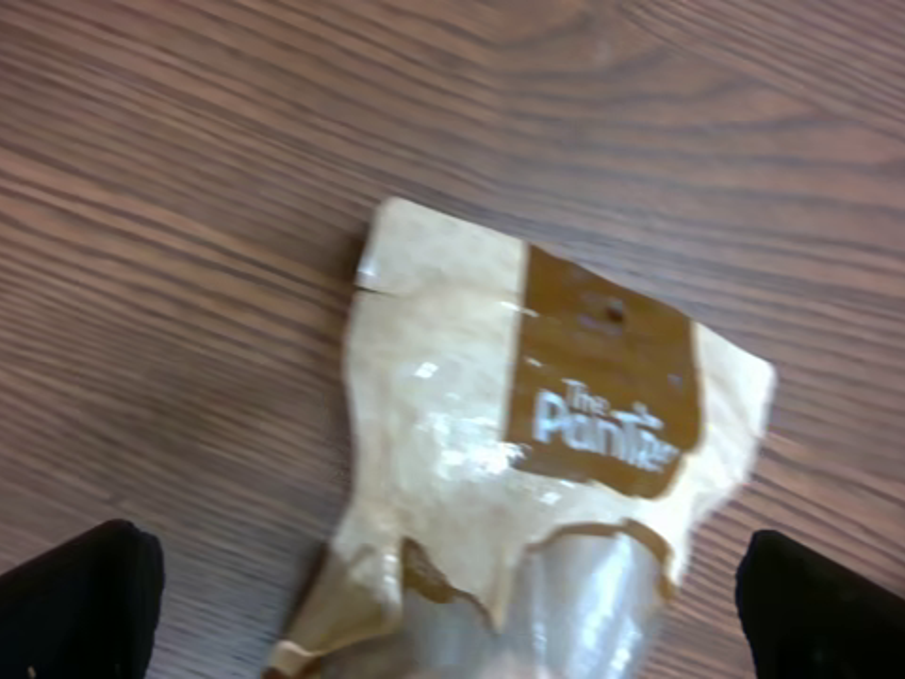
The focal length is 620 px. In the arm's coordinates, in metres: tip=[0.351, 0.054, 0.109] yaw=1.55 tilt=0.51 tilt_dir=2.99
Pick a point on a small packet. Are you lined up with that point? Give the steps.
Small packet: pixel (560, 408)
Spot straight below the gripper: (420, 484)
Gap right in the image ~ 0.037 m
Gap up in the image ~ 0.020 m
Image right, in the arm's axes = (cos(yaw), sin(yaw)) = (cos(1.55), sin(1.55)) = (0.021, 1.000)
Image up, in the arm's axes = (-sin(yaw), cos(yaw)) = (-1.000, 0.021)
Move = gap right * image right + gap up * image up = 0.037 * (0.021, 1.000) + 0.020 * (-1.000, 0.021) = (-0.019, 0.037) m
Goal = tip + move = (0.351, 0.054) + (-0.019, 0.037) = (0.332, 0.091) m
Length of the move = sqrt((-0.019)**2 + 0.037**2) = 0.042 m
Lined up (within 0.02 m)? 0.042 >= 0.02, so no
